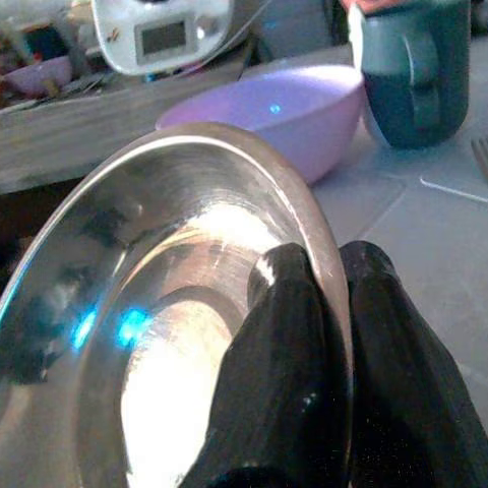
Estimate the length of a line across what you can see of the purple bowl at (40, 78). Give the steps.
True size: about 12.4 cm
Endpoints: (14, 87), (71, 70)
Size in pixels = sqrt((71 - 14)^2 + (87 - 70)^2) = 59 px
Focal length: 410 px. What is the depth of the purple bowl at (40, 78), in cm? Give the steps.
Depth = focal length * true size / size in pixels = 410 * 12.4 / 59 = 86.2 cm
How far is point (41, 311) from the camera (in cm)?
15.6
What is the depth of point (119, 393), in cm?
15.0
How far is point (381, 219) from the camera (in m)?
0.232
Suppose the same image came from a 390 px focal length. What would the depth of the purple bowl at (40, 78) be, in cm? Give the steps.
Depth = focal length * true size / size in pixels = 390 * 12.4 / 59 = 82.0 cm
